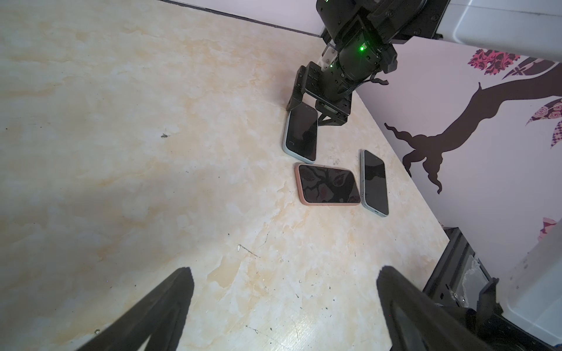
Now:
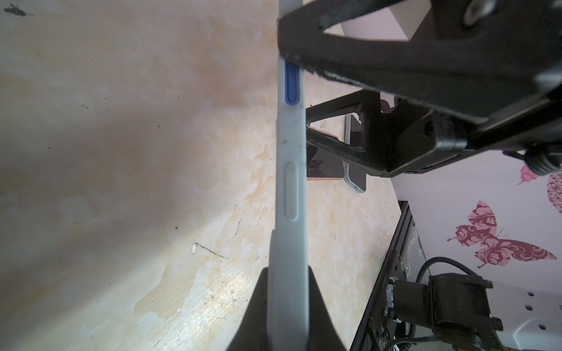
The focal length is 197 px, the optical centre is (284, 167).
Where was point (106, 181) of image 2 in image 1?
[195, 207]
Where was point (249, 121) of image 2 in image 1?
[272, 167]
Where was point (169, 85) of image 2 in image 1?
[224, 154]
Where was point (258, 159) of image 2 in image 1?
[280, 192]
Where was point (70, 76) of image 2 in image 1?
[181, 158]
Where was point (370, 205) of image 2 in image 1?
[398, 229]
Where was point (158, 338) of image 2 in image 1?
[219, 298]
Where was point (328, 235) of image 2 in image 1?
[348, 252]
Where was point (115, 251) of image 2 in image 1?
[198, 244]
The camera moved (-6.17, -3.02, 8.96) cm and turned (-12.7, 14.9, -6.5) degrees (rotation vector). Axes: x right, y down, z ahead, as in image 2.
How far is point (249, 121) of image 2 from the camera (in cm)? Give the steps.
In image 1: (272, 167)
Lens distortion: small
Without the rotation = (272, 167) rotated by (12.7, -14.9, 6.5) degrees = (220, 117)
Parallax in x = 220 - 249 = -29 px
Pixels from centre = 220 - 284 = -64 px
Depth = (focal length * move right - pixels from centre * move ahead) / parallax = (197 * (-6.17) - (-64) * 8.96) / (-29) = (-1215.49 - (-573.44)) / (-29) = -642.05 / (-29) = 22.1 cm
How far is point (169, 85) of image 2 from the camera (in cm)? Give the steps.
In image 1: (224, 154)
Lens distortion: small, but non-square pixels can throw off triangulation
Depth by eye ≈ 17.4 cm
